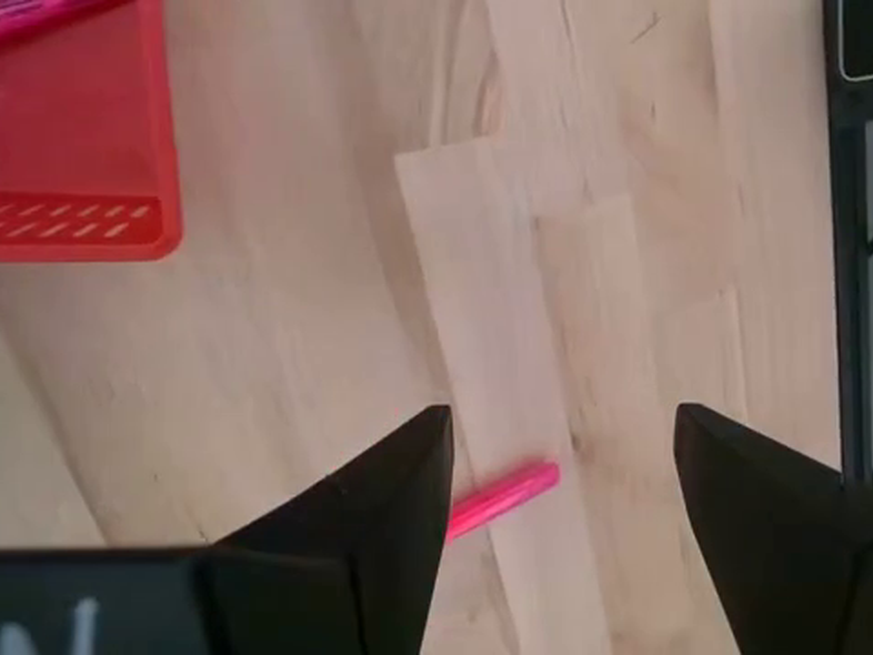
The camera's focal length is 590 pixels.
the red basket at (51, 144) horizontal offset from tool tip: left 155 mm
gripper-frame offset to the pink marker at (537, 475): left 1 mm; down 93 mm; forward 126 mm
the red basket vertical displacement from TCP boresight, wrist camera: up 48 mm
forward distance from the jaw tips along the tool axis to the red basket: 93 mm
